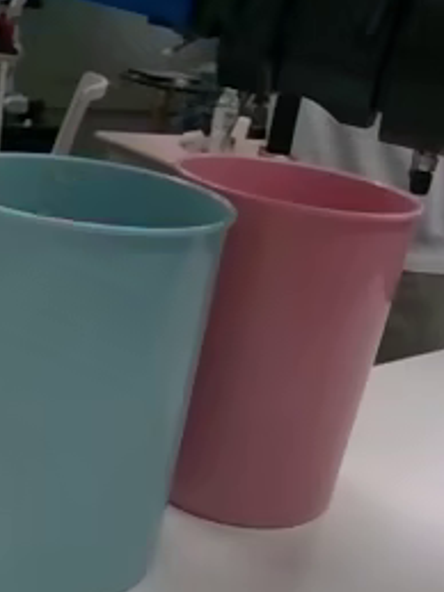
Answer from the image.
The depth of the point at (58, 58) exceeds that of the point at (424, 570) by 5.093 m.
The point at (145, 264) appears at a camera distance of 0.373 m.
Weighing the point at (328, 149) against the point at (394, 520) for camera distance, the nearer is the point at (394, 520).
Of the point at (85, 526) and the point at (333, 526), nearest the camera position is the point at (85, 526).
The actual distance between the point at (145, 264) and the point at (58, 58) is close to 5.544 m.
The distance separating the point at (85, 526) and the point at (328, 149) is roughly 0.952 m.
